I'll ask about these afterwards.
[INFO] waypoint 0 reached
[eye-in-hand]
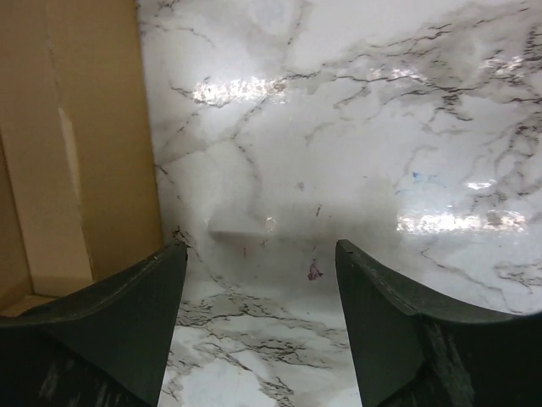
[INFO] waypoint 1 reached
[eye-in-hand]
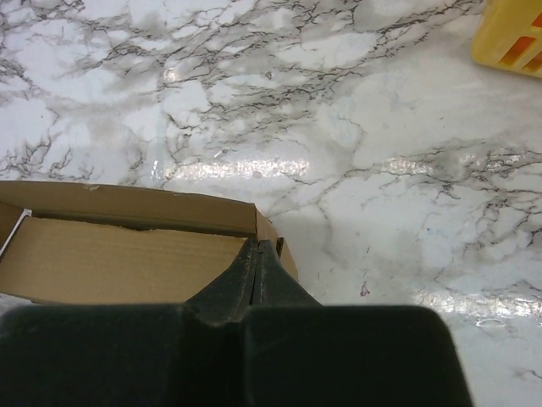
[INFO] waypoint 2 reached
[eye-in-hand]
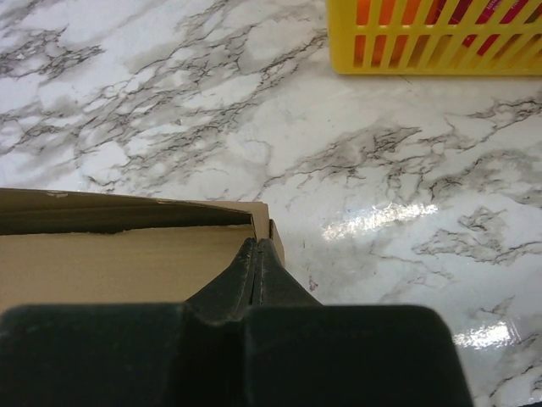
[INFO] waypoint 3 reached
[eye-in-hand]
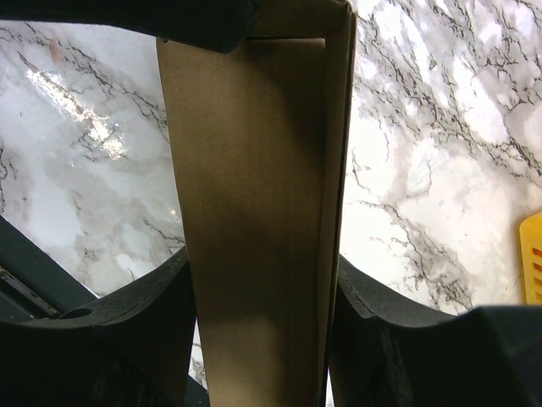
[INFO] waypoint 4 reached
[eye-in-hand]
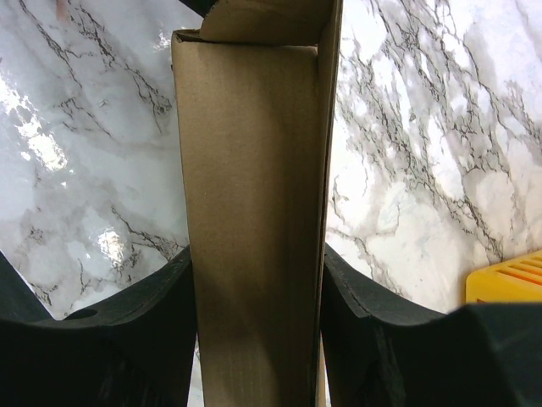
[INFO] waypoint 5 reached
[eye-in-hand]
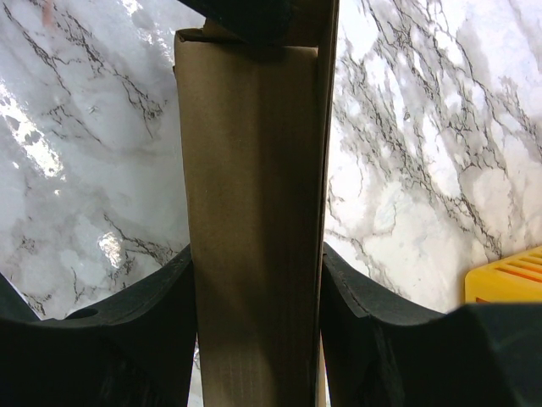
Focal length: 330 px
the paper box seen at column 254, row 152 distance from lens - 11.2 centimeters
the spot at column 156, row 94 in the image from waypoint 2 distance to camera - 30.9 centimeters
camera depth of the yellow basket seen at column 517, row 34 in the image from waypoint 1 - 17.1 centimeters
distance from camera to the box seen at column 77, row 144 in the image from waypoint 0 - 11.5 centimeters
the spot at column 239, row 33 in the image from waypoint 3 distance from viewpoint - 7.3 centimeters
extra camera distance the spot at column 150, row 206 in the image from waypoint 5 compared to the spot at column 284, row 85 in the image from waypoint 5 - 9.2 centimeters
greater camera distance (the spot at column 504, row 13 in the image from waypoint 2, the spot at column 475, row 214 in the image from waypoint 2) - The spot at column 475, row 214 in the image from waypoint 2
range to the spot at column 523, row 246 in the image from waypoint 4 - 31.4 centimeters
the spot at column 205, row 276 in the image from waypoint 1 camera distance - 18.8 centimeters
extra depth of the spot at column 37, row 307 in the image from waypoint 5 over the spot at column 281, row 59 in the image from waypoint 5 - 8.3 centimeters
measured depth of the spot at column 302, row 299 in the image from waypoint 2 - 8.3 centimeters
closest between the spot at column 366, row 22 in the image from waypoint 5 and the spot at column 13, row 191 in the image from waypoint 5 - The spot at column 13, row 191 in the image from waypoint 5
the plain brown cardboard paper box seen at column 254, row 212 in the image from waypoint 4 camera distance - 11.8 centimeters
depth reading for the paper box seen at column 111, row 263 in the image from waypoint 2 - 18.8 centimeters
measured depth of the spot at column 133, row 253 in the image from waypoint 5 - 19.9 centimeters
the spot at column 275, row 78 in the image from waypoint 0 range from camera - 14.5 centimeters
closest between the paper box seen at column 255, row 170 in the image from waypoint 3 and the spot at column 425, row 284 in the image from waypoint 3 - The paper box seen at column 255, row 170 in the image from waypoint 3
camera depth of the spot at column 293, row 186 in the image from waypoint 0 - 15.4 centimeters
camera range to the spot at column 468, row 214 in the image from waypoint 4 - 28.4 centimeters
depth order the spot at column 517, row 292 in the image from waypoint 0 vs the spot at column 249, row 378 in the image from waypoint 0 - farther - The spot at column 249, row 378 in the image from waypoint 0
